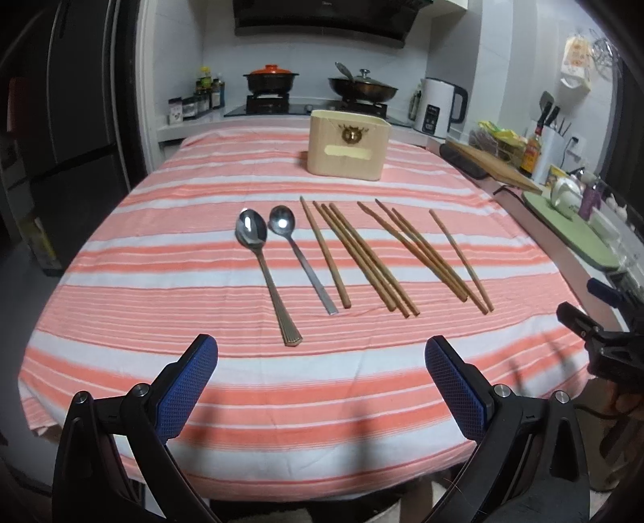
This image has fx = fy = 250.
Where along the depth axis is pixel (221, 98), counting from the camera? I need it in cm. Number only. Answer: 101.6
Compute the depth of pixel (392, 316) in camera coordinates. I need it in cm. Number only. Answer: 23.8
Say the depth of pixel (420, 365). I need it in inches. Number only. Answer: 7.7
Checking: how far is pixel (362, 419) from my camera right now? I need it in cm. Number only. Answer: 15.8
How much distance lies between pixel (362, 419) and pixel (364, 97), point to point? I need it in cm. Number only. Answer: 110.1
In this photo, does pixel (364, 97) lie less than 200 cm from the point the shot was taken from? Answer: yep
